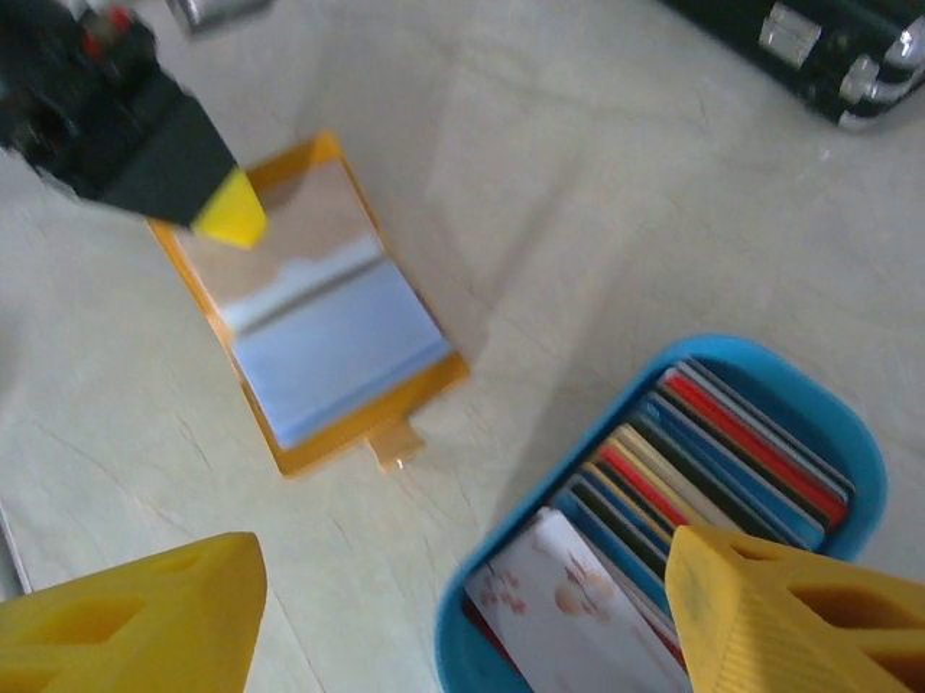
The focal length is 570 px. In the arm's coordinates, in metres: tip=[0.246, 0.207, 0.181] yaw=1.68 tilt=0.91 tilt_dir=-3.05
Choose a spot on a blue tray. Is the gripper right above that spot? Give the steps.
Blue tray: at (807, 410)
Going straight down, the gripper lands at: (460, 597)
Error right in the image ≈ 0.151 m
Error up in the image ≈ 0.072 m
Image right, in the arm's axes = (cos(yaw), sin(yaw)) = (cos(1.68), sin(1.68)) = (-0.109, 0.994)
Image up, in the arm's axes = (-sin(yaw), cos(yaw)) = (-0.994, -0.109)
Move = error right · image right + error up · image up = 0.151 · (-0.109, 0.994) + 0.072 · (-0.994, -0.109) = (-0.088, 0.142) m
Target = tip + move = (0.246, 0.207) + (-0.088, 0.142) = (0.158, 0.349) m
Distance to move = √((-0.088)² + 0.142²) = 0.167 m
Lined up (within 0.02 m)? 0.167 ≥ 0.02, so no
